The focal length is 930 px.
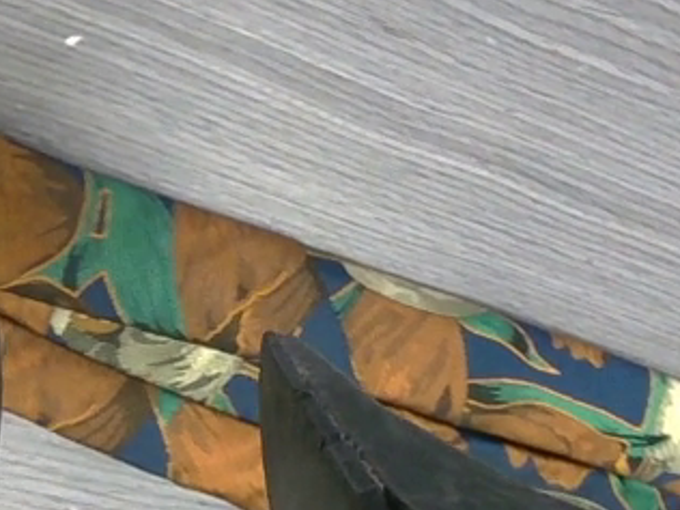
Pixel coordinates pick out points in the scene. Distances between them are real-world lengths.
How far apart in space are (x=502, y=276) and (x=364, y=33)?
0.252ft

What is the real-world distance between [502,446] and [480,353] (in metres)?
0.03

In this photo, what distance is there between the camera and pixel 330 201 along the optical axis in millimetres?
235

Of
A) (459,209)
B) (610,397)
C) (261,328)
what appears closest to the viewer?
(261,328)

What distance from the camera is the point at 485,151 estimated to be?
250 mm

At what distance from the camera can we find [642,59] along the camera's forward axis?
264mm

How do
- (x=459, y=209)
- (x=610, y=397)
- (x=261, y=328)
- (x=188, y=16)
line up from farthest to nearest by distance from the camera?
(x=610, y=397)
(x=459, y=209)
(x=261, y=328)
(x=188, y=16)

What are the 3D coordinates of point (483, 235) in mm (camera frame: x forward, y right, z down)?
(256, 36, -5)

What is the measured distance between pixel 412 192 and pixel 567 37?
0.06m

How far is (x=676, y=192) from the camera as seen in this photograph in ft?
0.92

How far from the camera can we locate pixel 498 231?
258 millimetres

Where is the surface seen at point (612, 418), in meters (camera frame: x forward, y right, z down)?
(0.279, 0.073, 0.045)

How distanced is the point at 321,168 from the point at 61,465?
0.10 meters

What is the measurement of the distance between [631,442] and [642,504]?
23 millimetres

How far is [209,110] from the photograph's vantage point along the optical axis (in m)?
0.21

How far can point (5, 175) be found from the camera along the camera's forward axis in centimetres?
19.1

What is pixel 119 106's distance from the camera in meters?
0.21

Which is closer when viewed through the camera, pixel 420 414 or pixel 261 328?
pixel 261 328

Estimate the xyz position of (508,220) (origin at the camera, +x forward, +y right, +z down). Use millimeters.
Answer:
(258, 42, -9)

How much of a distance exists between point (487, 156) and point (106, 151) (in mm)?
100

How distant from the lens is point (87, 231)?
0.665 ft

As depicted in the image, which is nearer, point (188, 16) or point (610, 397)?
point (188, 16)

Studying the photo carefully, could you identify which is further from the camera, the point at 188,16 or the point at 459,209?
the point at 459,209
